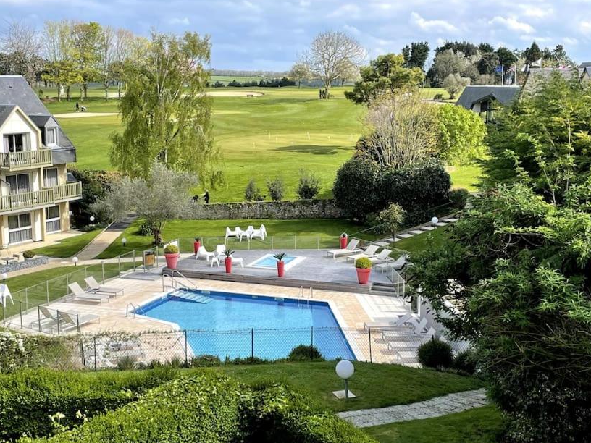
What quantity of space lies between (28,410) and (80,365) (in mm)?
6430

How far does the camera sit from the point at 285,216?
44.6m

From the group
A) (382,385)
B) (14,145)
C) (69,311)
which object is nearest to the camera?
(382,385)

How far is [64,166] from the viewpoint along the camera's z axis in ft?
139

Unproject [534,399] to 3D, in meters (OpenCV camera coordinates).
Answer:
(3.80, 2.83, 11.16)

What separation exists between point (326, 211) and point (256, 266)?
535 inches

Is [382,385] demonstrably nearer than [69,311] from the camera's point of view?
Yes

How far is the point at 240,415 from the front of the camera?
38.8 ft

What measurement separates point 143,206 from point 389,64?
108ft

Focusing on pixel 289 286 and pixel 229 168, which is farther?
pixel 229 168

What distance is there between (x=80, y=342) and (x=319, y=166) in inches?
1507

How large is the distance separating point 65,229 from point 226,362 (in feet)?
84.6

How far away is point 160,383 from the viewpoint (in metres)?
12.9

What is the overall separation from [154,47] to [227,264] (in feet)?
56.6

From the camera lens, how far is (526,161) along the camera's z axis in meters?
17.9

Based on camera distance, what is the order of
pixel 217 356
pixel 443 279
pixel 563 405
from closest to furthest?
1. pixel 563 405
2. pixel 443 279
3. pixel 217 356

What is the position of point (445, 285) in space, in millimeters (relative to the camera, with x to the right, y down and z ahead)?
(3189, 1360, 14889)

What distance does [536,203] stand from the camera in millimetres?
12664

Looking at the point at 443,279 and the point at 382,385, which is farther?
the point at 382,385

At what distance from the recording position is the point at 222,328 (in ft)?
82.5

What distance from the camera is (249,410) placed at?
11.8 m

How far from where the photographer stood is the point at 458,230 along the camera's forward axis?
14679 millimetres

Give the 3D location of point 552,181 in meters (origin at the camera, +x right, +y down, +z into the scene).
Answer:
(5.43, -0.85, 14.82)
